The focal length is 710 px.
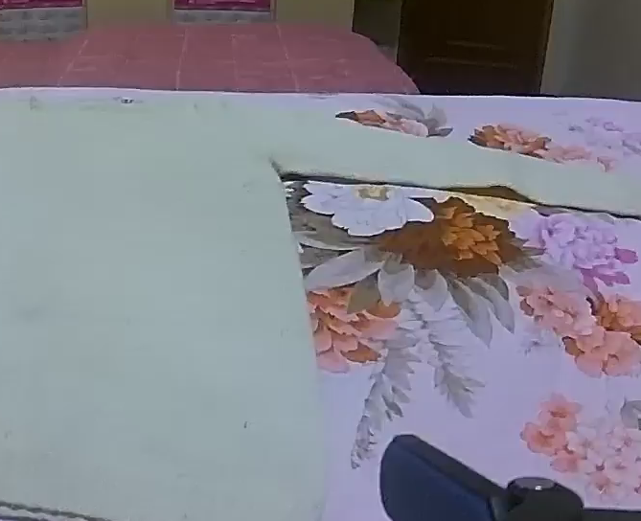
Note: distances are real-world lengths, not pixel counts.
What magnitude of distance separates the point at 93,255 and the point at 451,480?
0.421 metres

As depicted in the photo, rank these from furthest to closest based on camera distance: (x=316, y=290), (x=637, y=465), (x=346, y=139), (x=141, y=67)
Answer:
1. (x=141, y=67)
2. (x=346, y=139)
3. (x=316, y=290)
4. (x=637, y=465)

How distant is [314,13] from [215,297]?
2.487 meters

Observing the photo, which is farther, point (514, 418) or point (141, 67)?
point (141, 67)

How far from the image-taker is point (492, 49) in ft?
11.064

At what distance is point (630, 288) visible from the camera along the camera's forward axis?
1.736 feet

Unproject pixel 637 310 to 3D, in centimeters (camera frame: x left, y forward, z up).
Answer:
(-24.2, 50.3, -3.5)

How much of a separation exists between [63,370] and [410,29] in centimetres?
312.1

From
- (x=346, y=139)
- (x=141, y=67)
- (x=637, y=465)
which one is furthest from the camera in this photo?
(x=141, y=67)

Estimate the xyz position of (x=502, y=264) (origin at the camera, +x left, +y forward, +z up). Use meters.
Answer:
(-0.141, 0.541, -0.003)

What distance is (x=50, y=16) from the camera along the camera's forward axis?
249.4 cm

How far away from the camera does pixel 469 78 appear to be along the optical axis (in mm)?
3424

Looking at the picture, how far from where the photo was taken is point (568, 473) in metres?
0.359

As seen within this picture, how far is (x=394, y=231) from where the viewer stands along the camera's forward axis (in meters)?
0.571

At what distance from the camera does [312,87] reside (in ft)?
5.638

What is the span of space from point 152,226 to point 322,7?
2.408 metres

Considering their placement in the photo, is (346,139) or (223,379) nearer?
(223,379)

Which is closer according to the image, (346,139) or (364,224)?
(364,224)

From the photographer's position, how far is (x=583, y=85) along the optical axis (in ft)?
10.764

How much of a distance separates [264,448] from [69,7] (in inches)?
100.69

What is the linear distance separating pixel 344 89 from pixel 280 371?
4.655ft

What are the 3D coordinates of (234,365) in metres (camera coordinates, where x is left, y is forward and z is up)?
(0.049, 0.406, -0.060)

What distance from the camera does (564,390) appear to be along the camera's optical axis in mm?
420
